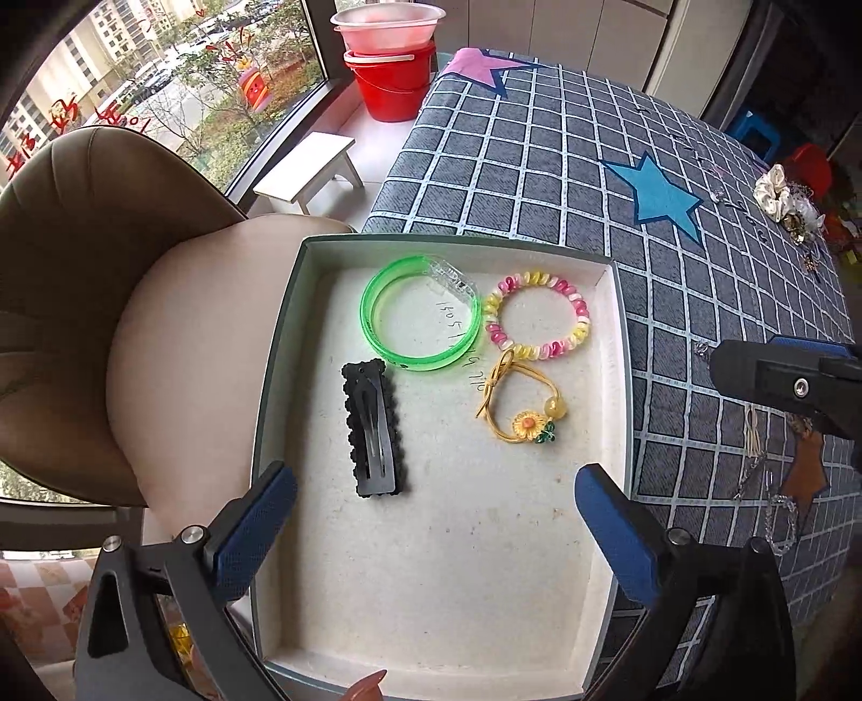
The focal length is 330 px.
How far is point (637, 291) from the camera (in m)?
0.218
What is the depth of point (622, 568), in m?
0.066
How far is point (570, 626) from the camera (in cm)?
15.7
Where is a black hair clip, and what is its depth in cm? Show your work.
Location: (375, 453)
Edge pixels: (364, 362), (381, 494)
Apparent span = √((381 − 364)² + (494 − 362)²) = 133 px
Real span ≈ 7.8 cm
Depth = focal length × real span / apparent span = 330 × 7.8 / 133 = 19.4 cm
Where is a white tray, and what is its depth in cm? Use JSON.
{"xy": [474, 583], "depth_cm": 16.9}
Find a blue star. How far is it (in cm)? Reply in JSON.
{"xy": [660, 198], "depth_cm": 24.4}
